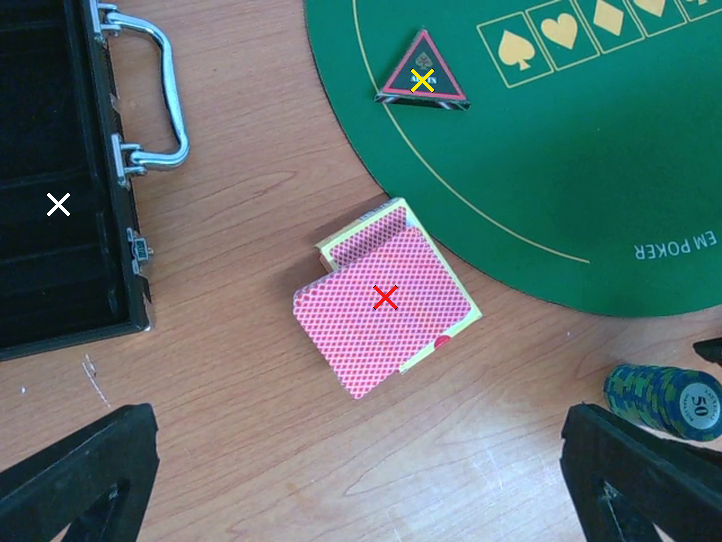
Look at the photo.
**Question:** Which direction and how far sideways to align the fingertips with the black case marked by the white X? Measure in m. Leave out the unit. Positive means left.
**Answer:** 0.175

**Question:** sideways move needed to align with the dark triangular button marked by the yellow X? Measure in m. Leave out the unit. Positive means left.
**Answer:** -0.044

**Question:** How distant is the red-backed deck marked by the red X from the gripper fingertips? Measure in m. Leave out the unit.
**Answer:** 0.166

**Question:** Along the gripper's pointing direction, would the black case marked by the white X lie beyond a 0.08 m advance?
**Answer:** yes

